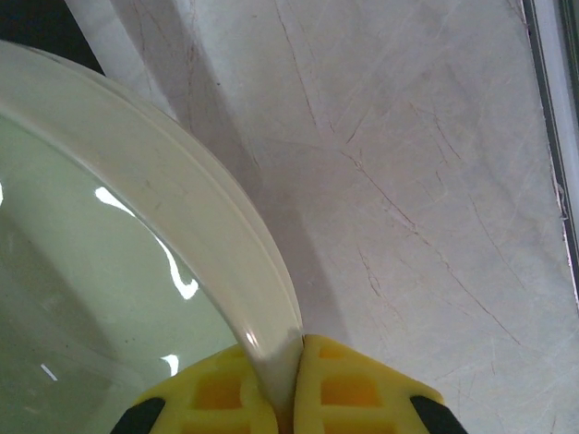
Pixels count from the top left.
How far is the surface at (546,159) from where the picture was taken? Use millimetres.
159 mm.
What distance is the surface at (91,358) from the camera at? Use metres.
0.136 m.
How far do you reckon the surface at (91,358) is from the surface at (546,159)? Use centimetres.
20.5 cm.
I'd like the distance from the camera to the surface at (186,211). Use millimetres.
62 mm.
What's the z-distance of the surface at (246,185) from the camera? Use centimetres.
20.5 cm.
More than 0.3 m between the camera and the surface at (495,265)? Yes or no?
No.
